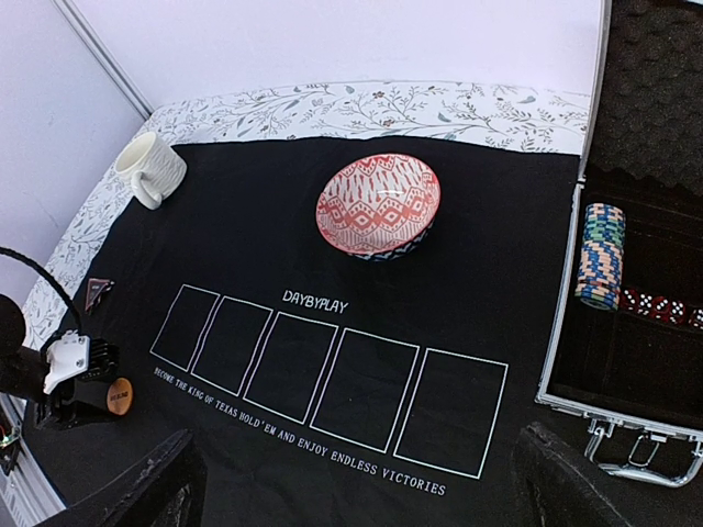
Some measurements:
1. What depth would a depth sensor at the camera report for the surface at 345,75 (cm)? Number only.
55.1
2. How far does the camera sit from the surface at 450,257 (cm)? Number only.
34.5
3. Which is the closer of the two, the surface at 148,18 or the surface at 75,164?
surface at 148,18
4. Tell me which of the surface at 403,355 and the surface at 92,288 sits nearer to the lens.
surface at 403,355
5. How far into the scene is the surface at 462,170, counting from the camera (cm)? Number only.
39.3
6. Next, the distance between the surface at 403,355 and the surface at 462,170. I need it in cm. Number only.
21.2
